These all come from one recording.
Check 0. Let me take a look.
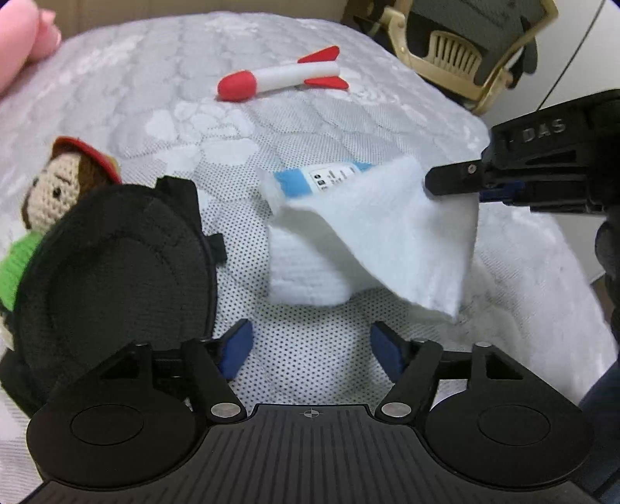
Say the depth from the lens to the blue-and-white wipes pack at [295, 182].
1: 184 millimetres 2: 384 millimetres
1
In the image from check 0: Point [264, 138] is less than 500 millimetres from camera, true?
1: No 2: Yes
2
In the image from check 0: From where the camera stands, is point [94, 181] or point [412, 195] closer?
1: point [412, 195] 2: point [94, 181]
2
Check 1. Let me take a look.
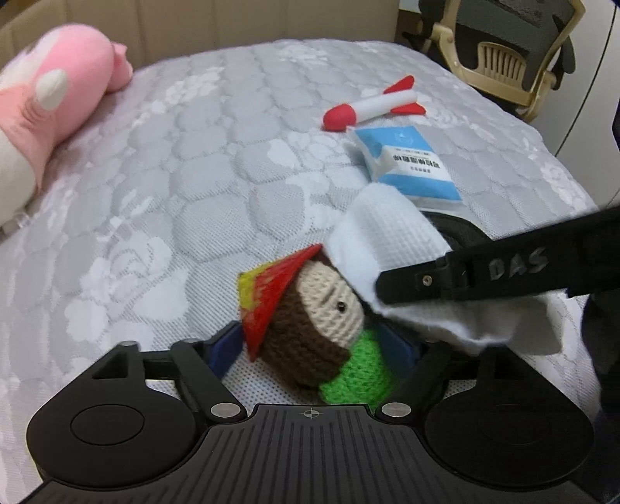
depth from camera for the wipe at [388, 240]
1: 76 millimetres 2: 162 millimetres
2
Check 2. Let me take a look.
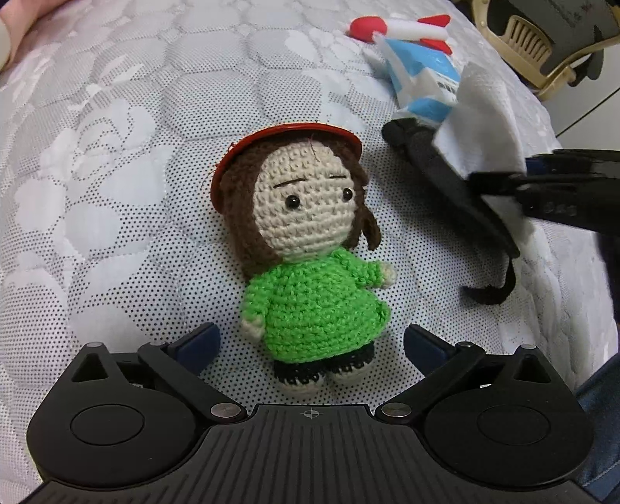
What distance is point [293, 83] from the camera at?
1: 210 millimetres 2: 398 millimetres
1
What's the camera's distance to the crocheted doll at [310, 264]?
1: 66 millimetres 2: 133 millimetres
2
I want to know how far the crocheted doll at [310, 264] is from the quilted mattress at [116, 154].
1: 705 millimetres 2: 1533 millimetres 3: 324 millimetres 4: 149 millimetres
4
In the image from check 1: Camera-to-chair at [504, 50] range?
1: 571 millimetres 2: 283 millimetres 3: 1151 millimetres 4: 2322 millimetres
1
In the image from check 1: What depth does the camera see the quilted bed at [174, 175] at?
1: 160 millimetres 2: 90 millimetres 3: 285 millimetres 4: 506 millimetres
3
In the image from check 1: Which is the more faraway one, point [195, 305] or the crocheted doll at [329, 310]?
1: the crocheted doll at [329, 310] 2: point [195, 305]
2
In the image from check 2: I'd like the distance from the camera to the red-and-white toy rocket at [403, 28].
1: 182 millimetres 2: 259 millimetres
2
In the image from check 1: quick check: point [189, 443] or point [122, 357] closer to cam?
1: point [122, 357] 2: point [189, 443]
2
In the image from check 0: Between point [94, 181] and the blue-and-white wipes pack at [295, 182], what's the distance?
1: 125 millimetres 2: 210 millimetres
1
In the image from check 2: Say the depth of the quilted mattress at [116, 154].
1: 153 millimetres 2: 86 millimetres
1
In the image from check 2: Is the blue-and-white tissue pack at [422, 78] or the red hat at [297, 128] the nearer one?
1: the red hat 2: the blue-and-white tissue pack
1
